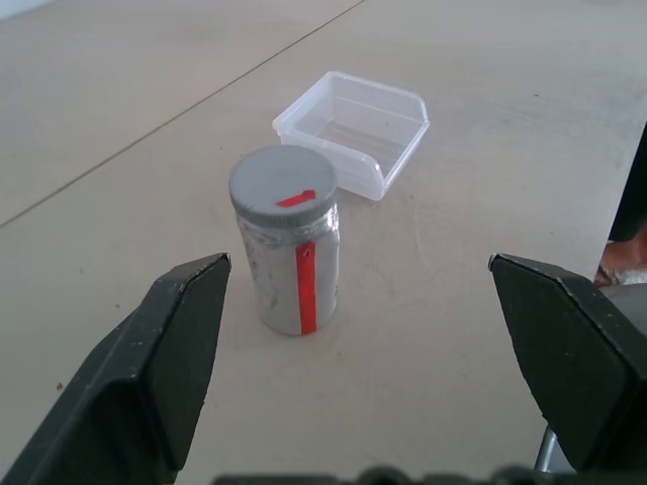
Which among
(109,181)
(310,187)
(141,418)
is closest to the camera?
(141,418)

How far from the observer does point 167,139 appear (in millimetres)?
367

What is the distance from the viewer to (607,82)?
43.3cm

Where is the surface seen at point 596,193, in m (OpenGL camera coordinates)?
(0.223, 0.042, -0.322)

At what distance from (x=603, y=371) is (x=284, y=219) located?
125mm

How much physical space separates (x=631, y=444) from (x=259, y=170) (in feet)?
0.511

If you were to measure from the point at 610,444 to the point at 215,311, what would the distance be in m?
0.079

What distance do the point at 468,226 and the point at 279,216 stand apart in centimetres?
18.2

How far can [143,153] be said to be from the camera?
14.03 inches

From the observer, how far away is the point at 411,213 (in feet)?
1.008

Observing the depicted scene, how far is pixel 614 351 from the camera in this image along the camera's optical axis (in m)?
0.062

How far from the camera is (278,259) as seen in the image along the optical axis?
0.187 metres

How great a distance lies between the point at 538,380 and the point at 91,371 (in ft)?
0.274

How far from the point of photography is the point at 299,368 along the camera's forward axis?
0.228 metres

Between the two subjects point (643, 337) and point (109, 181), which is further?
point (109, 181)

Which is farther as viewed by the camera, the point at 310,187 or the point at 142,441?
the point at 310,187

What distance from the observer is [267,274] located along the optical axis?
7.78 inches

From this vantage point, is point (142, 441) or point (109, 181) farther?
point (109, 181)

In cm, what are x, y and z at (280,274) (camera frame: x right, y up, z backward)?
(-2.1, -1.5, -19.5)

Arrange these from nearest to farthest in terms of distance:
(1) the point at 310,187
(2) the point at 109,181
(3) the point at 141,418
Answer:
(3) the point at 141,418, (1) the point at 310,187, (2) the point at 109,181

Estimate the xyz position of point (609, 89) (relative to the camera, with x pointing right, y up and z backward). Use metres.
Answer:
(0.308, 0.167, -0.424)

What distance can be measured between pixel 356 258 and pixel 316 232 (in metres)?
0.105

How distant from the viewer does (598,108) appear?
401 millimetres
